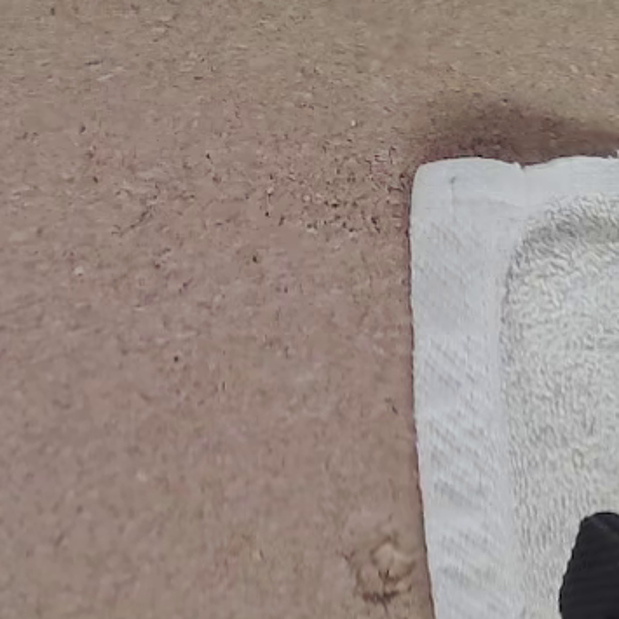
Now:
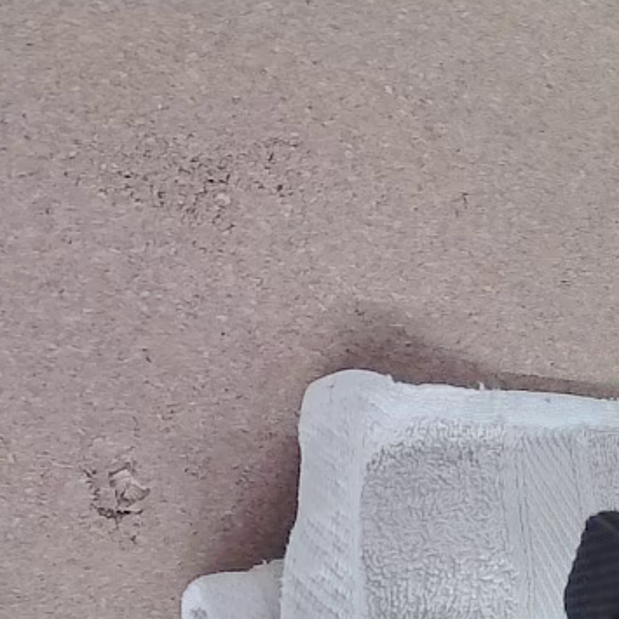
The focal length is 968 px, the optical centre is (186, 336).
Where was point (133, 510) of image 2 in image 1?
[401, 588]
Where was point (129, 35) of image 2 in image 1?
[306, 53]
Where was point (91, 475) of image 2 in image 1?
[350, 557]
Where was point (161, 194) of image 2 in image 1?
[375, 219]
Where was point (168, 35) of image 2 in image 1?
[347, 47]
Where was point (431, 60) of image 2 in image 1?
[617, 33]
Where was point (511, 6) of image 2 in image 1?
out of view
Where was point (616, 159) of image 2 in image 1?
out of view
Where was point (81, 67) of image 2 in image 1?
[260, 94]
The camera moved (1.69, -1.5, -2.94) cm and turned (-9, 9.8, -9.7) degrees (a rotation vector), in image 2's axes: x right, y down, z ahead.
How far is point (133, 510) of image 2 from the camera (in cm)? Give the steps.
Match in image 1: (401, 588)
Lens distortion: too large to triangulate
Depth by eye ~ 21.4 cm
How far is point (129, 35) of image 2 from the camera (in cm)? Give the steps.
Match in image 1: (306, 53)
Lens distortion: too large to triangulate
Depth by eye ~ 19.9 cm
